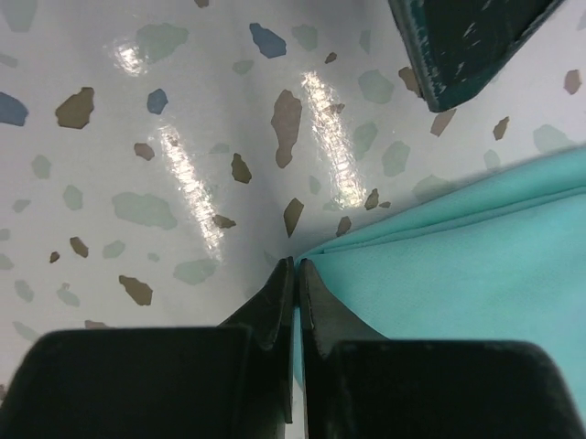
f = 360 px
- Estimate the distance from the camera to point (215, 76). No need to be exact.
- 6in
- Estimate depth: point (478, 74). No need to be exact.
- 3in
- Looking at this photo, what's the depth of point (298, 48)? No need to be exact.
- 5in
